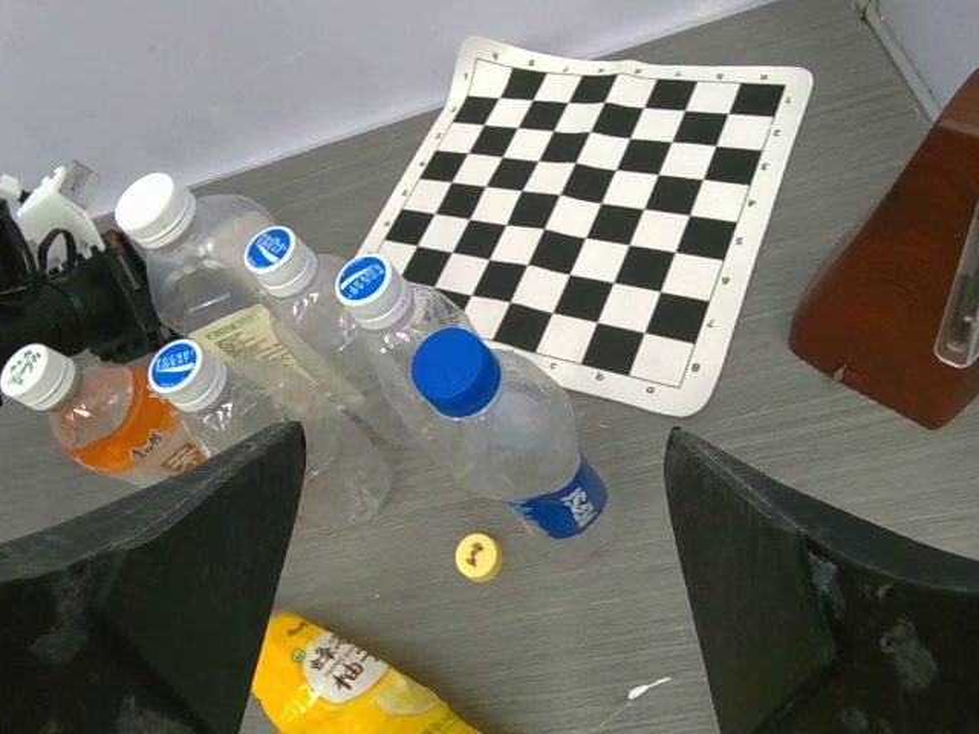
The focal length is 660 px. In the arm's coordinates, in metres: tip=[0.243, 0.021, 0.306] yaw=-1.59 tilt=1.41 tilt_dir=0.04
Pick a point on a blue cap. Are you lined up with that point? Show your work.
Blue cap: at (455, 363)
Where the gripper would land if it went straight down: (640, 632)
Offset right in the image ≈ -0.032 m
Offset up in the image ≈ 0.062 m
Image right, in the arm's axes = (cos(yaw), sin(yaw)) = (cos(-1.59), sin(-1.59)) = (-0.019, -1.000)
Image up, in the arm's axes = (-sin(yaw), cos(yaw)) = (1.000, -0.019)
Move = offset right · image right + offset up · image up = -0.032 · (-0.019, -1.000) + 0.062 · (1.000, -0.019) = (0.063, 0.031) m
Goal = tip + move = (0.243, 0.021) + (0.063, 0.031) = (0.306, 0.052) m
Distance to move = √(0.063² + 0.031²) = 0.070 m
Lined up (within 0.02 m)? 0.070 ≥ 0.02, so no
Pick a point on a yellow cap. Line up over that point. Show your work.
Yellow cap: at (478, 558)
Where the gripper would land if it went straight down: (640, 632)
Offset right in the image ≈ -0.099 m
Offset up in the image ≈ 0.047 m
Image right, in the arm's axes = (cos(yaw), sin(yaw)) = (cos(-1.59), sin(-1.59)) = (-0.019, -1.000)
Image up, in the arm's axes = (-sin(yaw), cos(yaw)) = (1.000, -0.019)
Move = offset right · image right + offset up · image up = -0.099 · (-0.019, -1.000) + 0.047 · (1.000, -0.019) = (0.049, 0.098) m
Goal = tip + move = (0.243, 0.021) + (0.049, 0.098) = (0.292, 0.119) m
Distance to move = √(0.049² + 0.098²) = 0.110 m
Lined up before the move (within 0.02 m)? 0.110 ≥ 0.02, so no
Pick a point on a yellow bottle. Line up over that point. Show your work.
Yellow bottle: at (329, 691)
Where the gripper would land if it went straight down: (640, 632)
Offset right in the image ≈ -0.173 m
Offset up in the image ≈ -0.034 m
Image right, in the arm's axes = (cos(yaw), sin(yaw)) = (cos(-1.59), sin(-1.59)) = (-0.019, -1.000)
Image up, in the arm's axes = (-sin(yaw), cos(yaw)) = (1.000, -0.019)
Move = offset right · image right + offset up · image up = -0.173 · (-0.019, -1.000) + (-0.034) · (1.000, -0.019) = (-0.031, 0.174) m
Goal = tip + move = (0.243, 0.021) + (-0.031, 0.174) = (0.212, 0.195) m
Distance to move = √((-0.031)² + 0.174²) = 0.177 m
Lined up before the move (within 0.02 m)? 0.177 ≥ 0.02, so no
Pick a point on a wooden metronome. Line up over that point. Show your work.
Wooden metronome: at (901, 324)
Where the gripper would land if it went straight down: (640, 632)
Offset right in the image ≈ 0.164 m
Offset up in the image ≈ 0.140 m
Image right, in the arm's axes = (cos(yaw), sin(yaw)) = (cos(-1.59), sin(-1.59)) = (-0.019, -1.000)
Image up, in the arm's axes = (-sin(yaw), cos(yaw)) = (1.000, -0.019)
Move = offset right · image right + offset up · image up = 0.164 · (-0.019, -1.000) + 0.140 · (1.000, -0.019) = (0.137, -0.167) m
Goal = tip + move = (0.243, 0.021) + (0.137, -0.167) = (0.380, -0.146) m
Distance to move = √(0.137² + (-0.167)²) = 0.216 m
Lined up before the move (within 0.02 m)? 0.216 ≥ 0.02, so no
